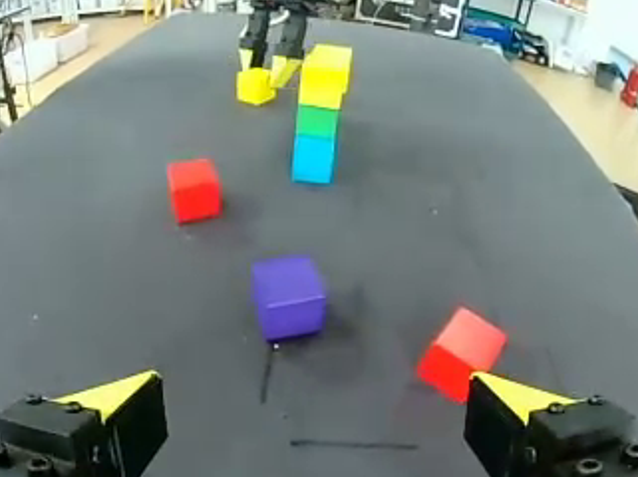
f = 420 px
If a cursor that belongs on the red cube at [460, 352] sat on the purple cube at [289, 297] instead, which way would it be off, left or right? Left
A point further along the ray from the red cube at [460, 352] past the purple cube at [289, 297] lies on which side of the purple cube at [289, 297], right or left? Left
